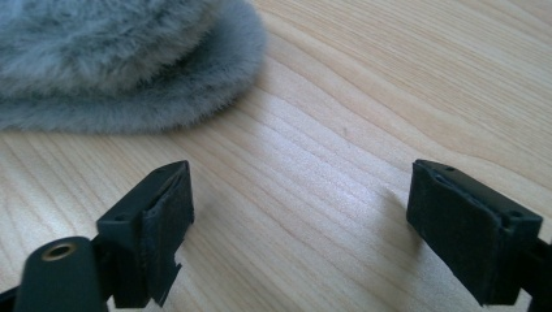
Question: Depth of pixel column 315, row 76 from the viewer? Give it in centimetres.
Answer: 13 centimetres.

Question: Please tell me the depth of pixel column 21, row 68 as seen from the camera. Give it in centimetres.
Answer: 10 centimetres.

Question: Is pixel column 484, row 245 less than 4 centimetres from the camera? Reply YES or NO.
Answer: NO.

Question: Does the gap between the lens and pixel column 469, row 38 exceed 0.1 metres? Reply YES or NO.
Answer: YES.

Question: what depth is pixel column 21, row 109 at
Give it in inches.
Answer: 4 inches.

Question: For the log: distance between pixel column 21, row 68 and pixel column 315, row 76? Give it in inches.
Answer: 4 inches.

